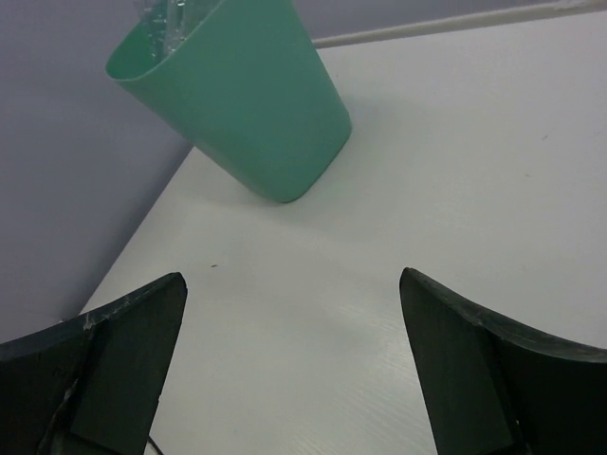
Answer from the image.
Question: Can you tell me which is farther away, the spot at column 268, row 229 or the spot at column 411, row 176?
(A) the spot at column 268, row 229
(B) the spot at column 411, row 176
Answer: A

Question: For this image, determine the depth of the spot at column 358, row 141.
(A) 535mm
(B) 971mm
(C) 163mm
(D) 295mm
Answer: A

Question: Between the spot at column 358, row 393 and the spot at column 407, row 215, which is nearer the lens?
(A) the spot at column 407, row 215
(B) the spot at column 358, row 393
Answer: B

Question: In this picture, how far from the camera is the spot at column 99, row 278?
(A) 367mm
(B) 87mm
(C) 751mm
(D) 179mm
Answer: C

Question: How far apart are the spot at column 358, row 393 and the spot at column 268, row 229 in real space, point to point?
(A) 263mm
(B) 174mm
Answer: A

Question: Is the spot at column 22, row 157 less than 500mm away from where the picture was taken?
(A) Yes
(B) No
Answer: B

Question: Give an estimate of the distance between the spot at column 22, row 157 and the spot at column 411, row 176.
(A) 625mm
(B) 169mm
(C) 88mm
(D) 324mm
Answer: A

